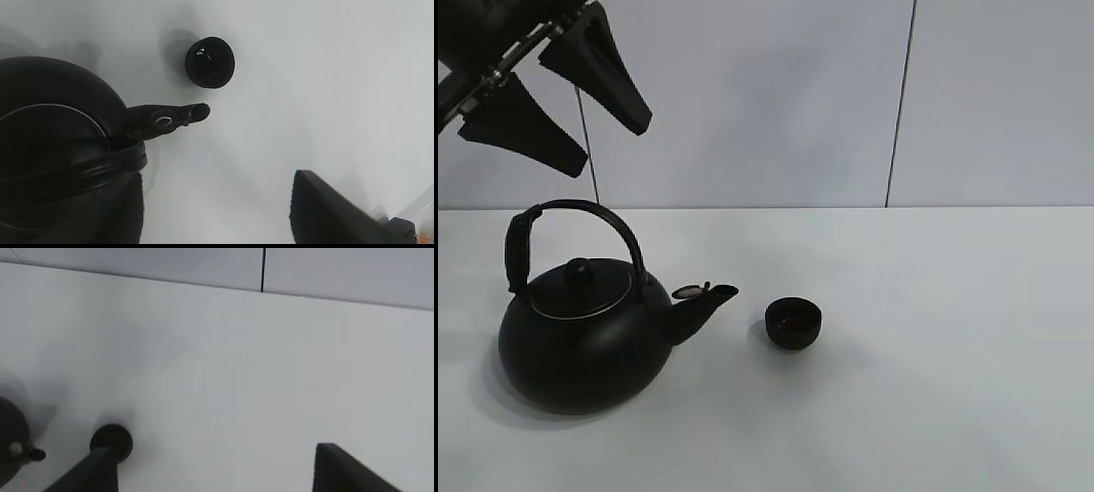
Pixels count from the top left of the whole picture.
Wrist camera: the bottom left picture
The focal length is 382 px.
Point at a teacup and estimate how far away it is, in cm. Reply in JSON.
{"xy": [112, 438], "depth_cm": 48.1}
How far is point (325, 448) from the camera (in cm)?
11.1
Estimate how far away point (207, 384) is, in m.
0.52
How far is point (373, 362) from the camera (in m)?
0.52
